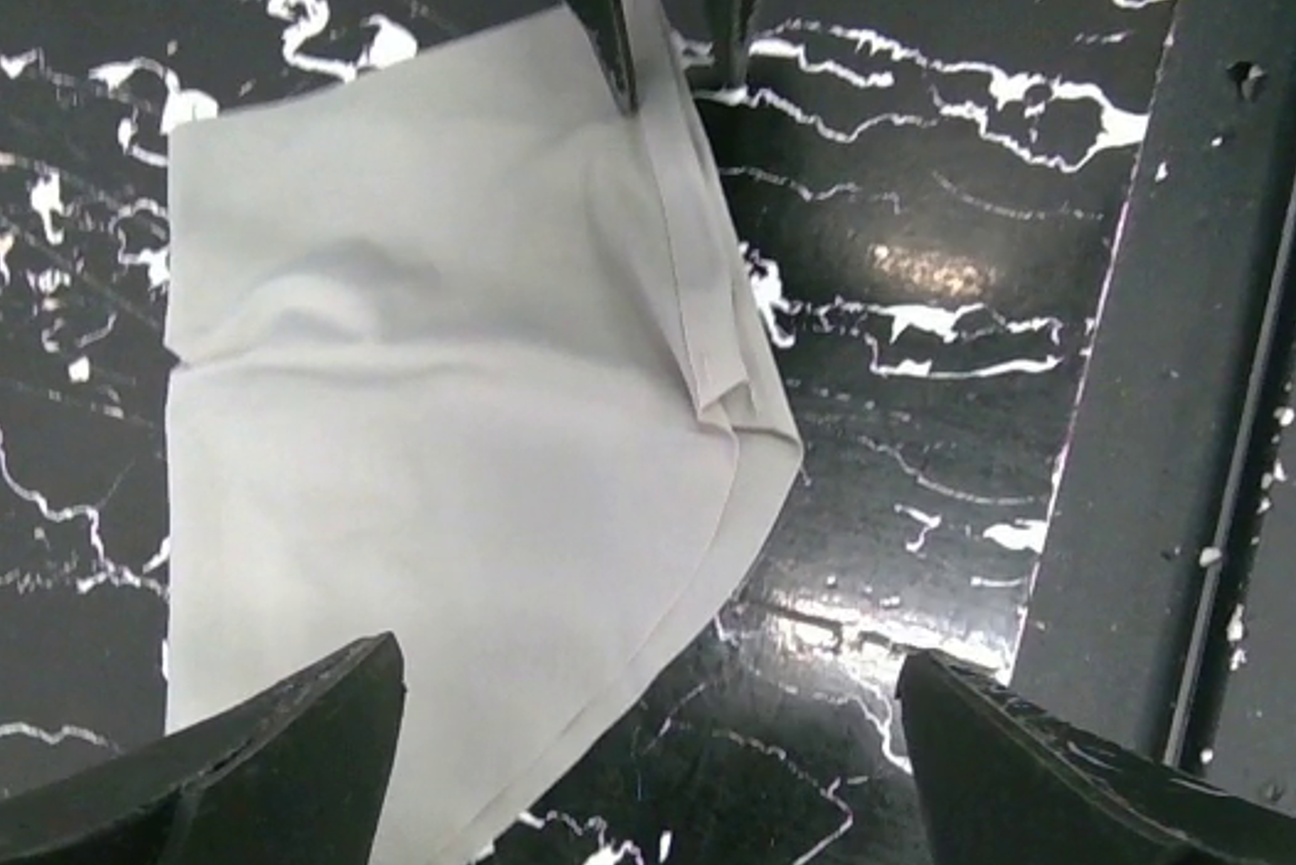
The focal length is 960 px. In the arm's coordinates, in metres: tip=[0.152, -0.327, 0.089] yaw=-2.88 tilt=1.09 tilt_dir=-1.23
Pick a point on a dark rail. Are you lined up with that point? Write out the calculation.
Dark rail: at (1252, 444)
Where the gripper would land, going straight down: (703, 705)
Offset right in the picture: about 0.129 m
Offset up in the picture: about 0.062 m
Picture right, in the arm's axes = (cos(yaw), sin(yaw)) = (cos(-2.88), sin(-2.88)) = (-0.966, -0.259)
Picture up, in the arm's axes = (-sin(yaw), cos(yaw)) = (0.259, -0.966)
Move = offset right * picture right + offset up * picture up = 0.129 * (-0.966, -0.259) + 0.062 * (0.259, -0.966) = (-0.109, -0.093) m
Target = tip + move = (0.152, -0.327) + (-0.109, -0.093) = (0.043, -0.420) m
Length of the move = sqrt((-0.109)^2 + (-0.093)^2) = 0.143 m
Lined up (within 0.02 m)? 0.143 >= 0.02, so no
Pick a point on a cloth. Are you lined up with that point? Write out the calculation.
Cloth: at (439, 420)
Where the gripper would land, going straight down: (703, 705)
Offset right in the picture: about -0.067 m
Offset up in the picture: about 0.072 m
Picture right, in the arm's axes = (cos(yaw), sin(yaw)) = (cos(-2.88), sin(-2.88)) = (-0.966, -0.259)
Picture up, in the arm's axes = (-sin(yaw), cos(yaw)) = (0.259, -0.966)
Move = offset right * picture right + offset up * picture up = -0.067 * (-0.966, -0.259) + 0.072 * (0.259, -0.966) = (0.083, -0.052) m
Target = tip + move = (0.152, -0.327) + (0.083, -0.052) = (0.235, -0.379) m
Length of the move = sqrt(0.083^2 + (-0.052)^2) = 0.098 m
Lined up (within 0.02 m)? 0.098 >= 0.02, so no
